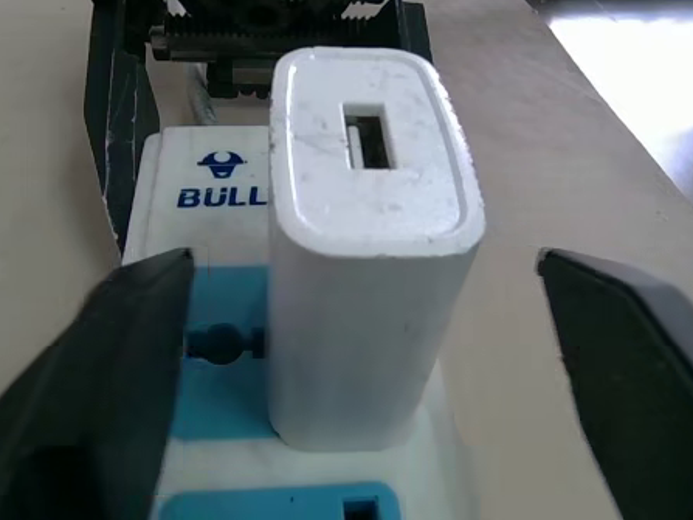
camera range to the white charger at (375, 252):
6.6 centimetres
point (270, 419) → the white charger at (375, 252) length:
4.2 centimetres
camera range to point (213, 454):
9.3 centimetres
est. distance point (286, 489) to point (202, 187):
6.5 centimetres
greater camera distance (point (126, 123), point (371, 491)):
point (126, 123)
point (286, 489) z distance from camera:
8.9 centimetres
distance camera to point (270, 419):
9.6 centimetres
